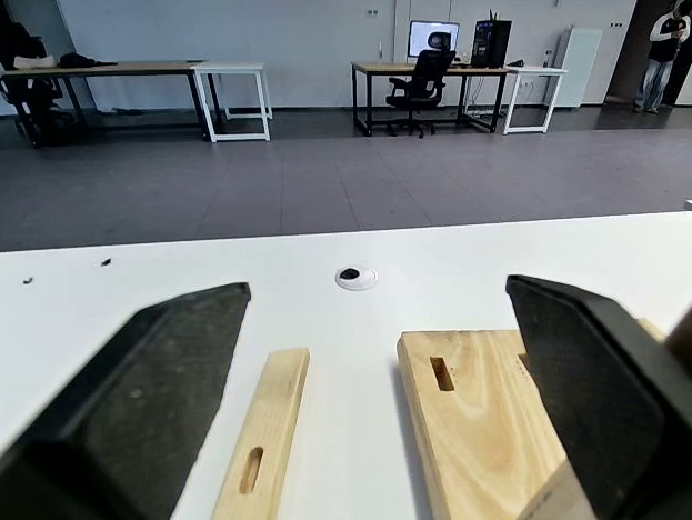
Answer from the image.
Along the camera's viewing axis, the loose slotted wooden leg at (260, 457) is 9in out.
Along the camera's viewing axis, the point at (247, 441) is 9in out.
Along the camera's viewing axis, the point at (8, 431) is 11in out.
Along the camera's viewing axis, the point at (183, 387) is 3in out.
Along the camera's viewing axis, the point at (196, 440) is 3in out.
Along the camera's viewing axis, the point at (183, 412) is 3in out.
